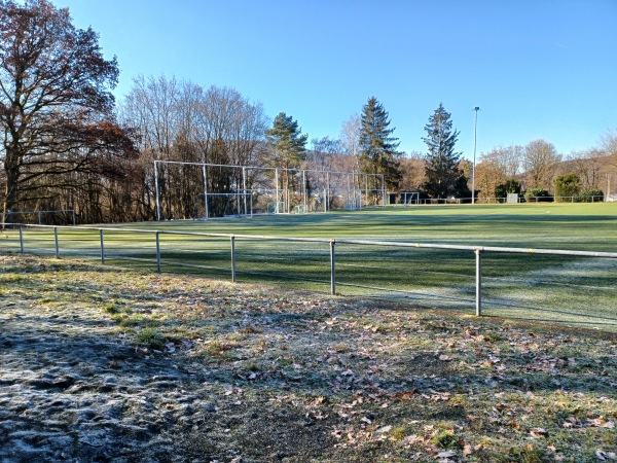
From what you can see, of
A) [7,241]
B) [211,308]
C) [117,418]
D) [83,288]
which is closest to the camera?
[117,418]

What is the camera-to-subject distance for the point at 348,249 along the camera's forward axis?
1470 cm

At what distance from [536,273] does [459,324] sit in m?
5.10

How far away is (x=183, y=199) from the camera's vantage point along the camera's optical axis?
49.3m

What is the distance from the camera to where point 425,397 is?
3.45m

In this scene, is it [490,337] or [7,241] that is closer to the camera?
[490,337]

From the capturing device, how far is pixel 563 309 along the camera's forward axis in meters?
6.45

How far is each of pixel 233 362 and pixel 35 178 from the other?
3991cm

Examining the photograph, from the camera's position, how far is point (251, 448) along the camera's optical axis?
2.74m

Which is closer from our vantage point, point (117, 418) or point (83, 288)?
point (117, 418)

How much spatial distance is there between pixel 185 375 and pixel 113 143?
30290 mm

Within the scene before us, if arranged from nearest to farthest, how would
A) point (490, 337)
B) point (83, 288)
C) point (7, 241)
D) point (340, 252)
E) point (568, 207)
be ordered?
point (490, 337)
point (83, 288)
point (340, 252)
point (7, 241)
point (568, 207)

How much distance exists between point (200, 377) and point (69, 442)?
1324 millimetres

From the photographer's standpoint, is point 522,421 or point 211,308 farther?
point 211,308

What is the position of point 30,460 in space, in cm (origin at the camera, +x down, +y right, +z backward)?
(128, -155, -240)

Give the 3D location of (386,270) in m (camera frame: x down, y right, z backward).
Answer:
(0.94, 1.90, -10.50)

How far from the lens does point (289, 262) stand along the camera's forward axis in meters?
11.8

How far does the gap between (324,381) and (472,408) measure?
124 cm

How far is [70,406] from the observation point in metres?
3.02

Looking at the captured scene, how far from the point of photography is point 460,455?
8.63 feet

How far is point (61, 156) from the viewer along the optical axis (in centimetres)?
3669

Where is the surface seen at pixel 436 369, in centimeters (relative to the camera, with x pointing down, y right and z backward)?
(130, 120, -403)

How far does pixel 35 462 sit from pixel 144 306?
163 inches
